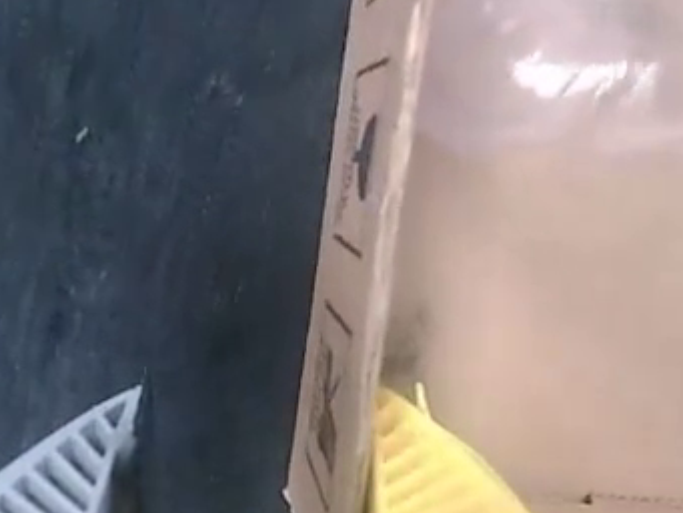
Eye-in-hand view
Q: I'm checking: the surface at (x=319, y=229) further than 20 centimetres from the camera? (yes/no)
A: No.
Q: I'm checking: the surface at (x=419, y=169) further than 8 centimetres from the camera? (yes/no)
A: Yes.
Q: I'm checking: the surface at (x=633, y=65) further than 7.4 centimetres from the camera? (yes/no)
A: Yes.
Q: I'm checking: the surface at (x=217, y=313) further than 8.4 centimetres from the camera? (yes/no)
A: Yes.
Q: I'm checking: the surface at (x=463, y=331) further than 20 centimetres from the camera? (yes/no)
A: No.
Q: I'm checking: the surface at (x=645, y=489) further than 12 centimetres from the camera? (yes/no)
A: Yes.
